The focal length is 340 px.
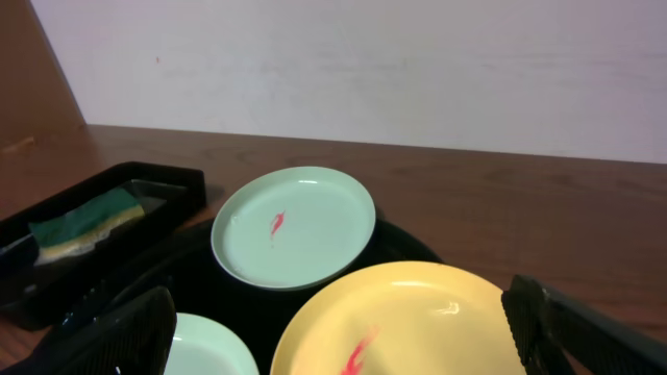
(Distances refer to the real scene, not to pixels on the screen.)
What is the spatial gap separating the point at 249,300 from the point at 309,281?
0.201 ft

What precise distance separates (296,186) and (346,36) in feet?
0.923

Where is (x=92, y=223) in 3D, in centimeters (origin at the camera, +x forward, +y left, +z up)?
(41.9, 29.8, -4.7)

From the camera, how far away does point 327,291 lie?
0.300 metres

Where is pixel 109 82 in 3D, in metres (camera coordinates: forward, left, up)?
(0.808, 0.532, 0.249)

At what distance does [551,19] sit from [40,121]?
1089mm

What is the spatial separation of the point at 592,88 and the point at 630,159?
129 millimetres

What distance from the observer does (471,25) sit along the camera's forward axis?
48.6 centimetres

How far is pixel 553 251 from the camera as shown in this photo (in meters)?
0.353

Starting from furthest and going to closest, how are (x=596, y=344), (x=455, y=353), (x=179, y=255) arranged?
(x=179, y=255)
(x=455, y=353)
(x=596, y=344)

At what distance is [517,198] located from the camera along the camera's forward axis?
44.3cm

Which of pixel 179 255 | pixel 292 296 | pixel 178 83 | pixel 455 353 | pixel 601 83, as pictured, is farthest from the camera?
pixel 178 83

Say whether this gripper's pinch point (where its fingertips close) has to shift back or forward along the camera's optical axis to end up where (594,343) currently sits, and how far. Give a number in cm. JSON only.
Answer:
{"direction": "back", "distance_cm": 3.0}

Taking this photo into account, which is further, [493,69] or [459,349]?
[493,69]

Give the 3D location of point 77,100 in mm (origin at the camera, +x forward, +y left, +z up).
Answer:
(886, 669, 227)

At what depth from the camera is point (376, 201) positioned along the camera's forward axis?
1.525 feet

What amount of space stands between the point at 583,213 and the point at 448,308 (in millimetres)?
250

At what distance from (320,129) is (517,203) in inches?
14.64

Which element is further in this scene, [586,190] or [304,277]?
[586,190]

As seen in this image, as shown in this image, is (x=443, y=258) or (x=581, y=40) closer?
(x=443, y=258)

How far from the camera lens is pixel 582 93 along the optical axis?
47.8cm

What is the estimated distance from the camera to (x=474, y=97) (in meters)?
0.532

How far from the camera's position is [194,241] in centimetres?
40.4

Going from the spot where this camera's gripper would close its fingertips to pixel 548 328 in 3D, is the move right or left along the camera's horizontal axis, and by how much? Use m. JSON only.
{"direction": "right", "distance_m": 0.051}

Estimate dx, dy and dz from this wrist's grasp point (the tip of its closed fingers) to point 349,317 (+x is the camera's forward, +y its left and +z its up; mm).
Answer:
(192, -16, -76)

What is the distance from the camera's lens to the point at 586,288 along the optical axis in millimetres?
308

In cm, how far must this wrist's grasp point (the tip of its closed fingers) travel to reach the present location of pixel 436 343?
20.3
